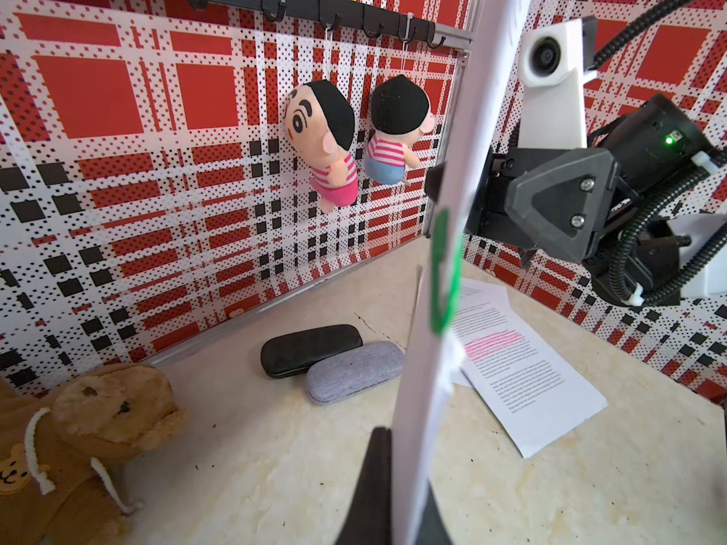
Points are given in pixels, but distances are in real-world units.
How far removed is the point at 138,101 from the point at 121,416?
330 millimetres

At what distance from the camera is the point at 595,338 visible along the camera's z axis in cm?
61.0

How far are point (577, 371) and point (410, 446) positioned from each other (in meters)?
0.627

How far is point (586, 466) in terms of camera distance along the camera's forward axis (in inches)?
16.28

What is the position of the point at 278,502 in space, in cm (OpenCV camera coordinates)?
(-9.7, 25.0, 36.8)

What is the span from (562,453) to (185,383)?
561 mm

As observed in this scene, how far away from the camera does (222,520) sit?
0.353 m

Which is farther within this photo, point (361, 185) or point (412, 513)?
point (361, 185)

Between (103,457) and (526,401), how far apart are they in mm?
560

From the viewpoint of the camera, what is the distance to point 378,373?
470 millimetres

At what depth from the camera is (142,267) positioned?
0.473m

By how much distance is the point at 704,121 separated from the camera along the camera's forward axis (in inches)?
17.73

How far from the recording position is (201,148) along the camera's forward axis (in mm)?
441

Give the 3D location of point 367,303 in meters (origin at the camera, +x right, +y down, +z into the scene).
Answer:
(0.013, 0.061, 0.641)

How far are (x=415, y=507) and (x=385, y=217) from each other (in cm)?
76.5

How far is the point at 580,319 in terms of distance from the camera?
70.0 centimetres

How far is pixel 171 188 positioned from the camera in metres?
0.443

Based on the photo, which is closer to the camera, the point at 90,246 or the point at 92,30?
the point at 92,30

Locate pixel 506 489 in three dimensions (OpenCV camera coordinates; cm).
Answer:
(18.8, 26.6, 38.7)

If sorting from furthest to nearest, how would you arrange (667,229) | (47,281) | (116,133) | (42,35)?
(47,281), (116,133), (42,35), (667,229)

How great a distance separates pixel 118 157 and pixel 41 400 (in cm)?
26.1

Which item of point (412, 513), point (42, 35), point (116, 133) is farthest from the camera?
point (116, 133)

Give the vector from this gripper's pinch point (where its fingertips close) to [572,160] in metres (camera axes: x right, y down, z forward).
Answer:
(0.104, -0.106, 0.059)

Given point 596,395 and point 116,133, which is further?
point 596,395

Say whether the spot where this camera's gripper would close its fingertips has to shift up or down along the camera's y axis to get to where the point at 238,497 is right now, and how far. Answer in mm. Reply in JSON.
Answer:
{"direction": "down", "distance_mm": 195}

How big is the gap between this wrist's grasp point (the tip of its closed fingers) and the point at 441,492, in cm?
36.7

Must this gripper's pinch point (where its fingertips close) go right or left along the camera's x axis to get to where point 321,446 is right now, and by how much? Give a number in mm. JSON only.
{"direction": "left", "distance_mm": 63}
